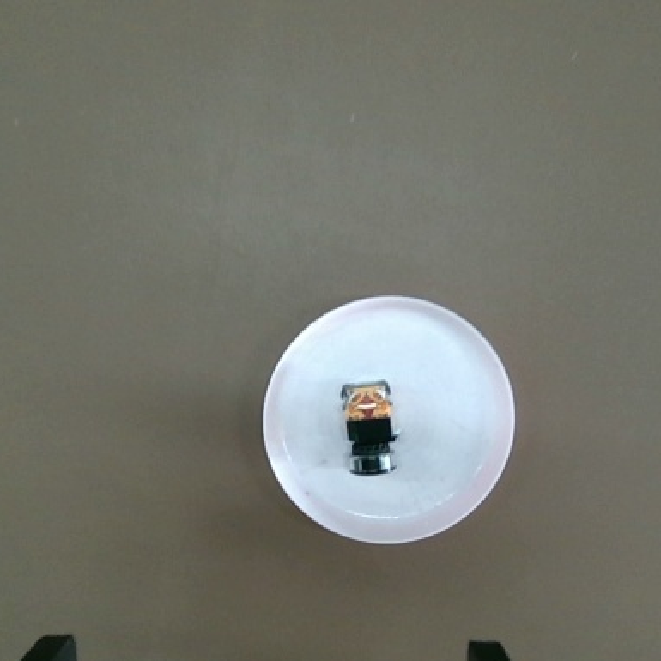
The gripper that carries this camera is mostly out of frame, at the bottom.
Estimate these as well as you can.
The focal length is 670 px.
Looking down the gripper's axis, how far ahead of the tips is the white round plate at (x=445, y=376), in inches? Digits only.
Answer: 13
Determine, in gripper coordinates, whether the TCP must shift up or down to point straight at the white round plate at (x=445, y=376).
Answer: up
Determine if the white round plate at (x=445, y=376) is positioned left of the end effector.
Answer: no
